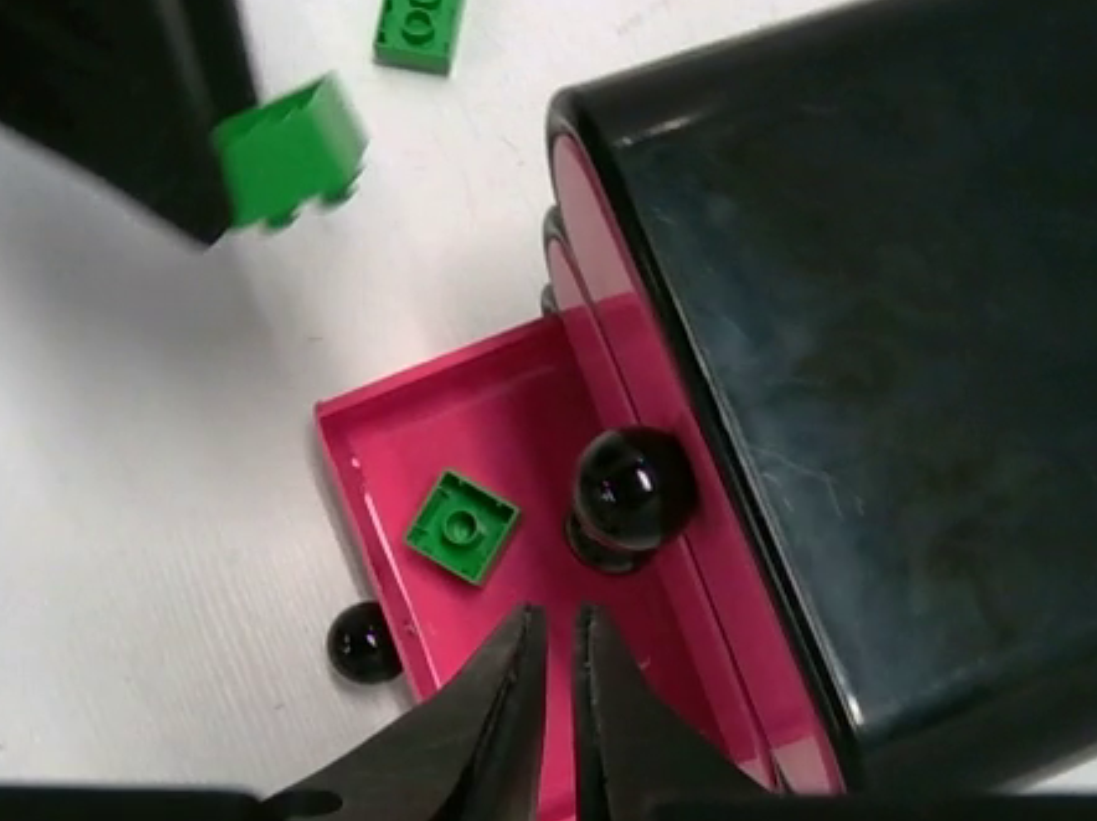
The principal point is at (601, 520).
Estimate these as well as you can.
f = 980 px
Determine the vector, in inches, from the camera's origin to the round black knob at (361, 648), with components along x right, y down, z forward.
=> [-3.3, 1.8, 13.5]
